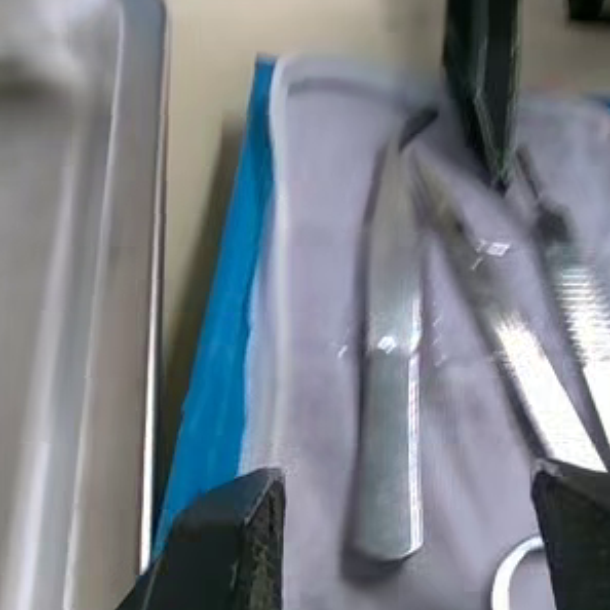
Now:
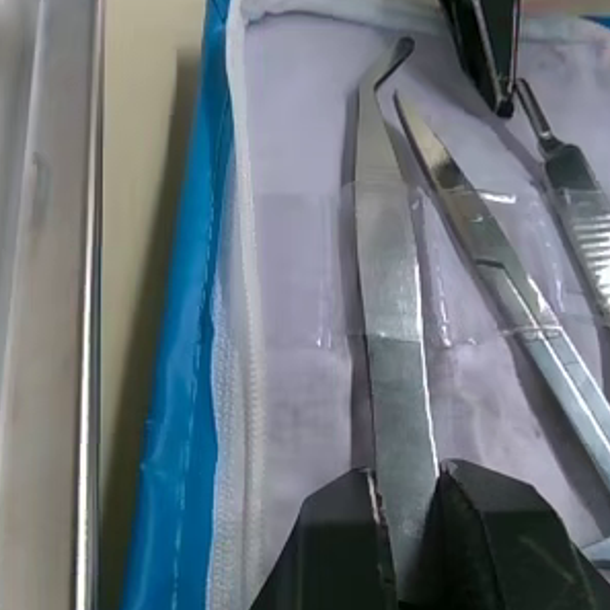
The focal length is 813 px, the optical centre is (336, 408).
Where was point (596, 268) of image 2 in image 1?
[573, 311]
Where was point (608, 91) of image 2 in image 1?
[598, 164]
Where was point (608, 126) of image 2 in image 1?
[596, 194]
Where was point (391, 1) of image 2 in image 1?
[413, 83]
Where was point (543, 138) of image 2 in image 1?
[538, 201]
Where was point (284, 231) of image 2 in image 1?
[316, 276]
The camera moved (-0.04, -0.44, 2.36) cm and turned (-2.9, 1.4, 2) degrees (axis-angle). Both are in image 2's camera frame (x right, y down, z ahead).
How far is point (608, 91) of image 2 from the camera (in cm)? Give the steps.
Match in image 1: (598, 164)
Lens distortion: small
With the camera's turn undone = (598, 164) rotated by (2.9, -1.4, -2) degrees = (571, 112)
Parallax in x = 571 - 608 = -37 px
Pixels from centre = 571 - 336 = 235 px
Depth = (focal length × move right - pixels from centre × move ahead) / parallax = (813 × (-0.04) - 235 × 2.36) / (-37) = (-32.52 - 554.6) / (-37) = -587.12 / (-37) = 15.9 cm
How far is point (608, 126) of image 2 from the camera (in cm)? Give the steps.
Match in image 1: (596, 194)
Lens distortion: small
With the camera's turn undone = (596, 194) rotated by (2.9, -1.4, -2) degrees = (570, 142)
Parallax in x = 570 - 608 = -38 px
Pixels from centre = 570 - 336 = 234 px
Depth = (focal length × move right - pixels from centre × move ahead) / parallax = (813 × (-0.04) - 234 × 2.36) / (-38) = (-32.52 - 552.24) / (-38) = -584.76 / (-38) = 15.4 cm
